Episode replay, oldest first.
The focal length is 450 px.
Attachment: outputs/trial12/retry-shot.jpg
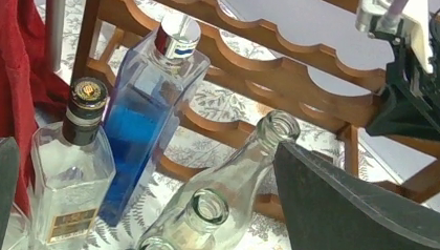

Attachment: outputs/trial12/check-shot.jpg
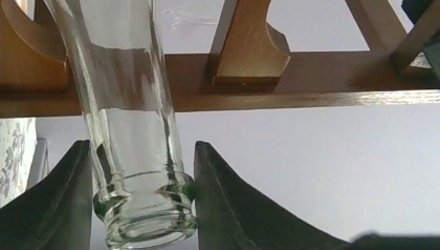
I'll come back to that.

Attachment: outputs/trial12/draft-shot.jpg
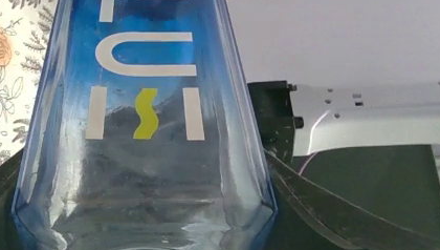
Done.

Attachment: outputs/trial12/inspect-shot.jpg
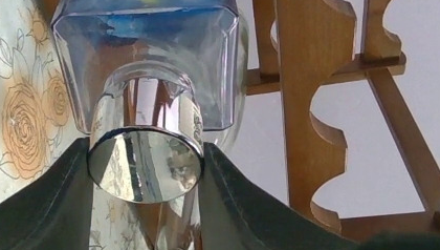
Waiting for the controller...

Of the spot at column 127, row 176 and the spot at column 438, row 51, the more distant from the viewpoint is the spot at column 438, row 51.
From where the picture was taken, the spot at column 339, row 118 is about 0.639 m away.
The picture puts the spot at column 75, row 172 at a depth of 0.109 m.
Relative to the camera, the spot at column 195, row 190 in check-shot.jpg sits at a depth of 0.137 m.
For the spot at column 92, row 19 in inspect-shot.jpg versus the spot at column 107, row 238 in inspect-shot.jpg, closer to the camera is the spot at column 92, row 19 in inspect-shot.jpg.
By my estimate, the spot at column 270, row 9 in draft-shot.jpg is 0.779 m from the camera.
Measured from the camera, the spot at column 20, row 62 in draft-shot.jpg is 0.310 m away.
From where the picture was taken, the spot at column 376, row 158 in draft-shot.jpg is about 0.843 m away.
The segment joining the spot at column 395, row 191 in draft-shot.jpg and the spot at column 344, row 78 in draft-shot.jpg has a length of 0.213 m.
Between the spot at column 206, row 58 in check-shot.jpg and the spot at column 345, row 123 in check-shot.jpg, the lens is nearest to the spot at column 206, row 58 in check-shot.jpg.
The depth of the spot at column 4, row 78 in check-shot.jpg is 0.208 m.
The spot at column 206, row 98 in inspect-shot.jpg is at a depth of 0.159 m.
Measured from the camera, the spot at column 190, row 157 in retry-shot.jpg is 0.674 m away.
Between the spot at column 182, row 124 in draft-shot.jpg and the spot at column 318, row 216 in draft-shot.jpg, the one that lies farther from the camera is the spot at column 182, row 124 in draft-shot.jpg.
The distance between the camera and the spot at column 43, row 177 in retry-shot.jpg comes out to 0.368 m.
